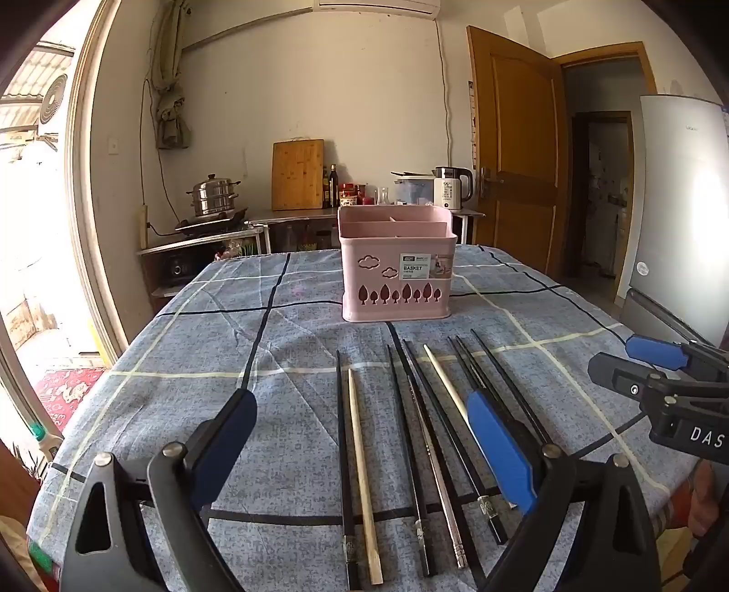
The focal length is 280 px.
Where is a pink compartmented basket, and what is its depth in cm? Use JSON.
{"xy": [396, 264], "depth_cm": 33.7}
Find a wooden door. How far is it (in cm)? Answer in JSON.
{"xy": [520, 150], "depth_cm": 126.7}
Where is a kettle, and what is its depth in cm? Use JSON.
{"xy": [451, 187], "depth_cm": 124.9}
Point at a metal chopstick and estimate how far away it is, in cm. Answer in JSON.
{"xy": [435, 455], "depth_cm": 17.9}
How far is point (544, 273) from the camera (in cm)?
167.0
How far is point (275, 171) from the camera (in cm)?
147.4
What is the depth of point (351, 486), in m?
0.16
